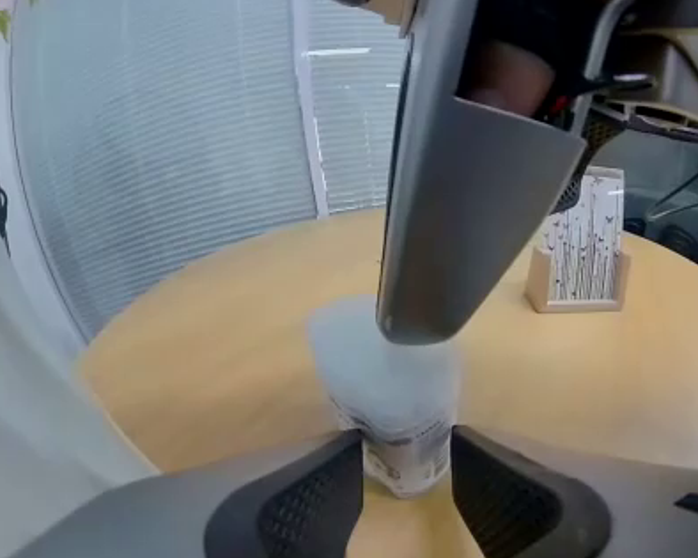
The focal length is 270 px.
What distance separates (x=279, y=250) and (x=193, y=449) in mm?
445

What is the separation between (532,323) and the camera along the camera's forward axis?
0.680 feet

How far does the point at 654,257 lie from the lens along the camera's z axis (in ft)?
0.863

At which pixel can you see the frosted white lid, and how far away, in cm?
[376,349], 10.4 cm

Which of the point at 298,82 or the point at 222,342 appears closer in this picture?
the point at 222,342

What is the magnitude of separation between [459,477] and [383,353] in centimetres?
5.9

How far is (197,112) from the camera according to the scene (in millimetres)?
698

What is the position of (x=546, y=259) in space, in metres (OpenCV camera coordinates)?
(0.182, -0.021, 0.205)

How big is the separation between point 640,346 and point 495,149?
0.256 m

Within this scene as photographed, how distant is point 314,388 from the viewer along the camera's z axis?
198mm

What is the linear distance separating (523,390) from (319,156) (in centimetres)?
79.8

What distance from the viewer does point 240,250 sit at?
62.4cm

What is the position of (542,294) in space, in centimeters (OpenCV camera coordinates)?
(18.7, 1.4, 21.5)

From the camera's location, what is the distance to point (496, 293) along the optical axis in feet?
0.877

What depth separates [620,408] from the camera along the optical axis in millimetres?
105

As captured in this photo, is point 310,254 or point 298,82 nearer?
point 310,254

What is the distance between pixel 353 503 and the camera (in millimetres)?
84

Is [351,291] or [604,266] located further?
[351,291]
